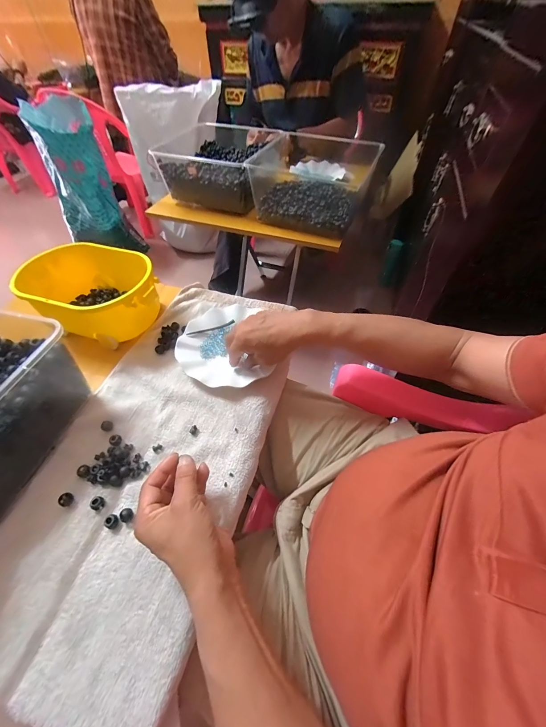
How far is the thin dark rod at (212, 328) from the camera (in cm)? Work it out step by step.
Edge pixels: (186, 335), (235, 322)
Real size ≈ 9.4 cm
Apparent size = √((235 - 186)² + (335 - 322)²) = 51 px
Focal length ≈ 290 px
Distance from the camera = focal length · real size / apparent size = 290 · 9.4 / 51 = 53.5 cm
